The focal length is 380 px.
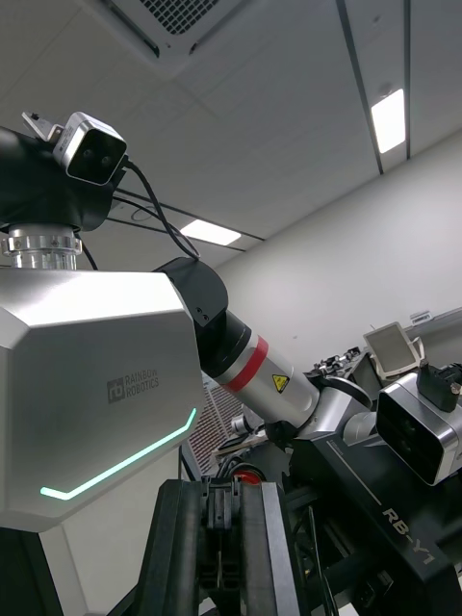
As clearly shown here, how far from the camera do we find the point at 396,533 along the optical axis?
7.59 inches

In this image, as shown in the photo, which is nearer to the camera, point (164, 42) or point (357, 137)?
point (164, 42)

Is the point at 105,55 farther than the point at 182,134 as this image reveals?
No

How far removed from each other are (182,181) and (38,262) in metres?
3.15

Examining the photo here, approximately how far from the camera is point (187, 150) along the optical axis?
113.03 inches

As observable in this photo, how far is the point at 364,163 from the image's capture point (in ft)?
14.20

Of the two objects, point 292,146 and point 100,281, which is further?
point 292,146

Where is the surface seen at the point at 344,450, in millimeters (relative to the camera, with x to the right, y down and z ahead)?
(75, 90, 238)

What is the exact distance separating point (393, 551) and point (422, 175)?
17.651ft

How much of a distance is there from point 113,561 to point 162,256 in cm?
474.8

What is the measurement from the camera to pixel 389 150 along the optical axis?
4.26 metres

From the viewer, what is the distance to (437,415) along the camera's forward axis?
0.18m

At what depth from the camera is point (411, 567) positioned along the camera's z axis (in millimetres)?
179

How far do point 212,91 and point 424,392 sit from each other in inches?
102.87

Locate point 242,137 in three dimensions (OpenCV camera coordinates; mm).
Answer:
(129, -1360, 2980)

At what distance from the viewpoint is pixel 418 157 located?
4.70 meters

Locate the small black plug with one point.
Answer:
(220, 510)

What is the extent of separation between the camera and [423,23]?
2547 millimetres
